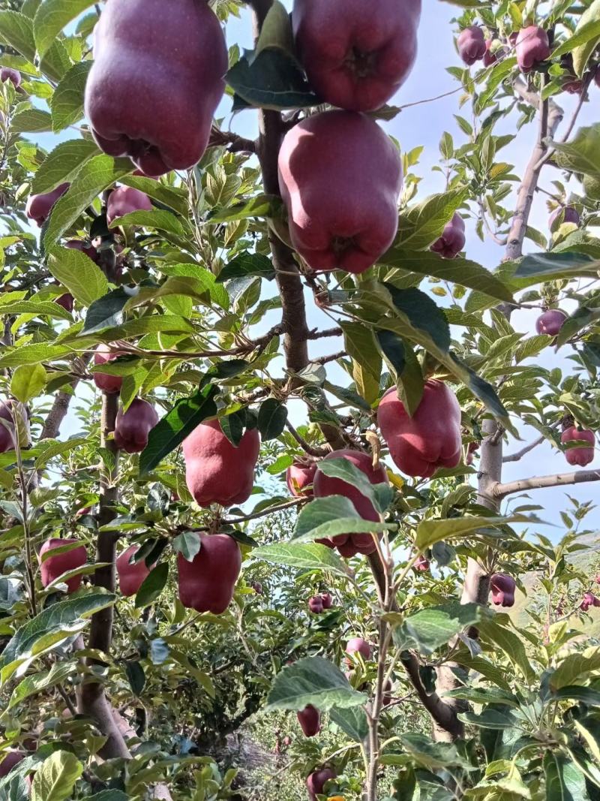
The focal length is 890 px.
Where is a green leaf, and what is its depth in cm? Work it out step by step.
Position in the image: (302, 557)
Edge pixels: (254, 549), (345, 564)
Size in the image = sqrt((345 - 254)**2 + (564 - 549)**2) = 92 px
True size ~ 7.5 cm
Distance = focal length * true size / size in the image = 890 * 7.5 / 92 = 72.6 cm
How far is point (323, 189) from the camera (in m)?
0.66
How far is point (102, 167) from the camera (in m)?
0.73
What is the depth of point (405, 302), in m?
0.72
